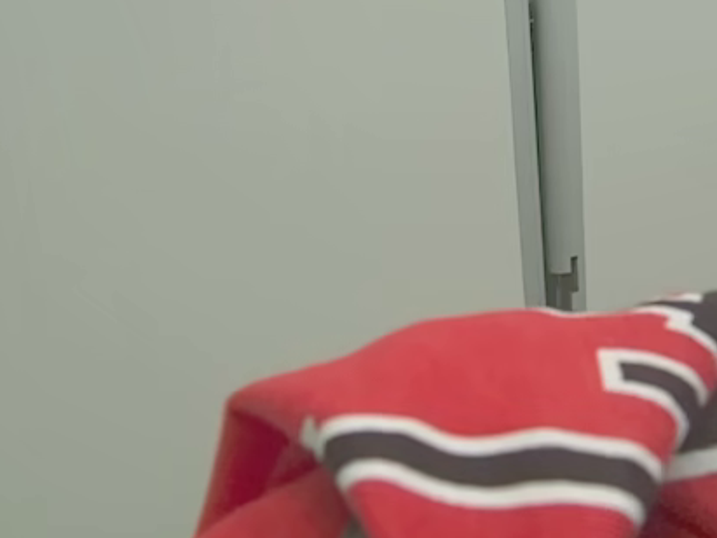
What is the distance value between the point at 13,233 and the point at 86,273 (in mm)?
52

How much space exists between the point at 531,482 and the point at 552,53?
74.5cm

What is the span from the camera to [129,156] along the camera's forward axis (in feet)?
2.030

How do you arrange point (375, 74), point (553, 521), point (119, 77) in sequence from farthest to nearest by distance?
point (375, 74) > point (119, 77) > point (553, 521)

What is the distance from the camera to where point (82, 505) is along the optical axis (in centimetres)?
63.2

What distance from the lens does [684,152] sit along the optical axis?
2.766ft

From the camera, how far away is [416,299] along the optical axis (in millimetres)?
728

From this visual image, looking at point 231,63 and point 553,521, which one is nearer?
point 553,521

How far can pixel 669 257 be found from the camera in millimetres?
856

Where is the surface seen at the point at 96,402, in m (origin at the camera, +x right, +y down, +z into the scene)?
(-0.181, 0.095, 0.629)

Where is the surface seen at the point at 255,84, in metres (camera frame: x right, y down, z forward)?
(-0.071, -0.134, 0.650)

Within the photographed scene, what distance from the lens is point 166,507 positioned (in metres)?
0.661

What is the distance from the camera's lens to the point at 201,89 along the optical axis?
63.4 cm

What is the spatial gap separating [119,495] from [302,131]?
301mm

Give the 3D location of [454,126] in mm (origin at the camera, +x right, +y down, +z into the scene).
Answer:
(84, -121, 728)

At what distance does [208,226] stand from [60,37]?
0.507ft

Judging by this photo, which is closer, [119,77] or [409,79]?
[119,77]

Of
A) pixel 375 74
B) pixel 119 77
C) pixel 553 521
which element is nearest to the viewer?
pixel 553 521

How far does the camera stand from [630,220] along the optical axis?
2.714ft

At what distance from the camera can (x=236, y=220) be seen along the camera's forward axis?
65.7 centimetres

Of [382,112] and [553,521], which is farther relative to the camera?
[382,112]

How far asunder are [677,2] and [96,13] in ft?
1.744

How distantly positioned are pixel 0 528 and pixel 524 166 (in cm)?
50.2
